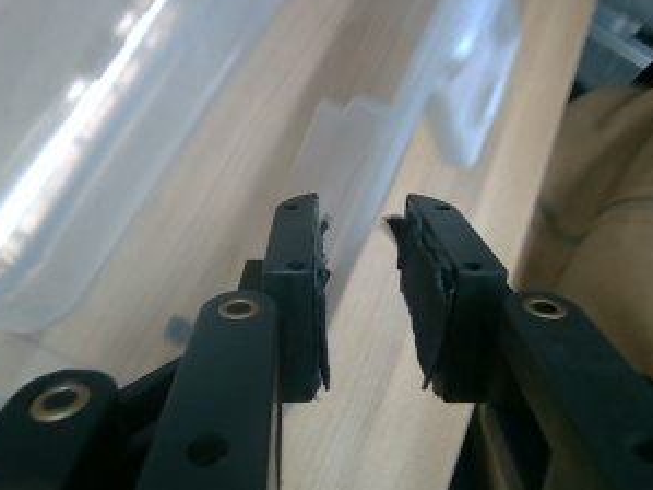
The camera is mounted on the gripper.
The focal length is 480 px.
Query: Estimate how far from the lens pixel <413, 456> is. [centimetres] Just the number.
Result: 20.1
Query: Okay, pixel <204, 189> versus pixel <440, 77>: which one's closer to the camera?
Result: pixel <440, 77>
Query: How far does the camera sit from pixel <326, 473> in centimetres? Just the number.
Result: 19.2
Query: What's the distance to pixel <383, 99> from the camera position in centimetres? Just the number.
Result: 23.8
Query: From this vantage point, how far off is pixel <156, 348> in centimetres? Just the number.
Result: 18.8
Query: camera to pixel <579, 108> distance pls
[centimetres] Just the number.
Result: 31.0
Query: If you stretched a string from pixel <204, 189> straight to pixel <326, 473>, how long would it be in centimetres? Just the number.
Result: 12.9
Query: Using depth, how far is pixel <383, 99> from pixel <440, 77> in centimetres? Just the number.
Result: 10.8
